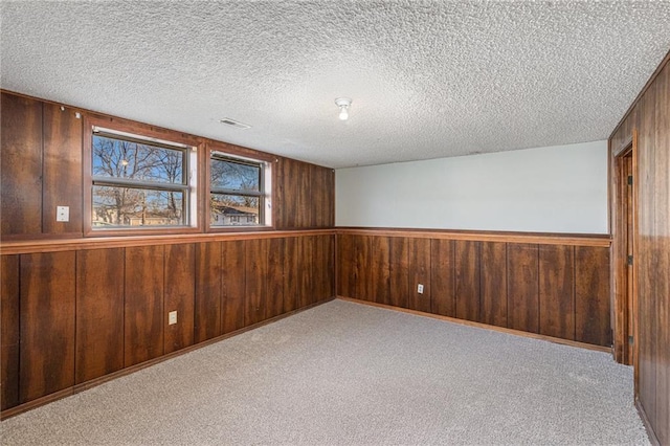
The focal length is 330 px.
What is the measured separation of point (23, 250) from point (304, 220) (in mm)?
3259

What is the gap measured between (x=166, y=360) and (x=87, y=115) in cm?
223

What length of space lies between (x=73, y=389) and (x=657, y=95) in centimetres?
433

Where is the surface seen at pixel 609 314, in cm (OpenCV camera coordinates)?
(278, 93, 331)

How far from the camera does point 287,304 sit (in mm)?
4477

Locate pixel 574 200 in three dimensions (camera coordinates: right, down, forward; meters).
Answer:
(2.69, -0.25, 3.69)

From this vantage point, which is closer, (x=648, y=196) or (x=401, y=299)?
(x=648, y=196)

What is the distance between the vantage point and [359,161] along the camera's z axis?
491 centimetres

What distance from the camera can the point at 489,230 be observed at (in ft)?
13.9

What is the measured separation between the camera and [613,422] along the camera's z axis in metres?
2.10

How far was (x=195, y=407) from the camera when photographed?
2264 millimetres

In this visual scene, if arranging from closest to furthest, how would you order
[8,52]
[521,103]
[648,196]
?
[8,52]
[648,196]
[521,103]

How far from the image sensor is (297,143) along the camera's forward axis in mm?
3793

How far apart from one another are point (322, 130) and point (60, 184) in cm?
219

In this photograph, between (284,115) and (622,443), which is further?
(284,115)

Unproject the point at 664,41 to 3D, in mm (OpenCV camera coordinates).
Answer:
(1556, -858, 1547)

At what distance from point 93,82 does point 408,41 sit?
6.45ft

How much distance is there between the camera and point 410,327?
398 centimetres

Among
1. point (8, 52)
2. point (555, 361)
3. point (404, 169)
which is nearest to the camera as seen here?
point (8, 52)

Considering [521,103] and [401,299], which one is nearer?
[521,103]

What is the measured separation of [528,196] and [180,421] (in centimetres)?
415

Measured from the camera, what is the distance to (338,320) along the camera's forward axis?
166 inches

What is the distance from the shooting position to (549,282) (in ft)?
12.0
